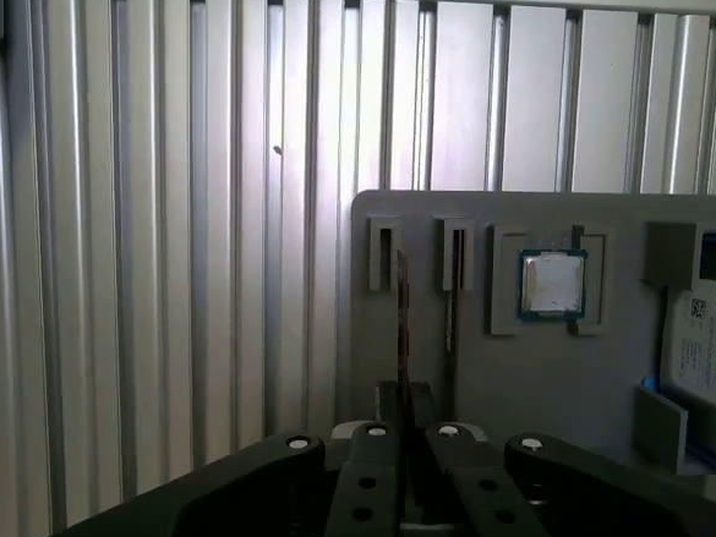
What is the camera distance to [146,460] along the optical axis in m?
0.27

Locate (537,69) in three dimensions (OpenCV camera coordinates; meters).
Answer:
(0.096, -0.106, 0.254)

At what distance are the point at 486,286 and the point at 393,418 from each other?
143 mm

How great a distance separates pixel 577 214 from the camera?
10.02 inches

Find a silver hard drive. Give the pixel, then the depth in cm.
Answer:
(709, 332), 22.6 cm

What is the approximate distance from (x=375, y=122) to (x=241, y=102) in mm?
71

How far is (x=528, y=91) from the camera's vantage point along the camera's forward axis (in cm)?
25.5

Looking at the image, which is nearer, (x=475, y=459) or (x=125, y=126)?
(x=475, y=459)

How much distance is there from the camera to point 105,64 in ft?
0.81

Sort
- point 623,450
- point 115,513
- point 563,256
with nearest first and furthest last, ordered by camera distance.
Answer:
point 115,513 → point 563,256 → point 623,450

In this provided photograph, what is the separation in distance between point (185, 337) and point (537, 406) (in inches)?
7.79

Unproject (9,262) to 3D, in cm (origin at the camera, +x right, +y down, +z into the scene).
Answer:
(-18.6, -0.3, 25.9)

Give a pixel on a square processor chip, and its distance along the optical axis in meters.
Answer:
(551, 283), 0.247 meters

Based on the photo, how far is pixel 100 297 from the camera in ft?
0.86

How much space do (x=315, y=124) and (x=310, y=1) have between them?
6.2cm

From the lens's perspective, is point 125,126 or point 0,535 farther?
point 0,535

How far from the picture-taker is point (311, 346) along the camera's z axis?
0.27 metres

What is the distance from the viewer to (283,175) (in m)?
0.26

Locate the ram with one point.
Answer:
(402, 321)

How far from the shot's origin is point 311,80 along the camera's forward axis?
0.827 feet

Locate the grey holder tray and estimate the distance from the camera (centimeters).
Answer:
(525, 381), 26.4 centimeters
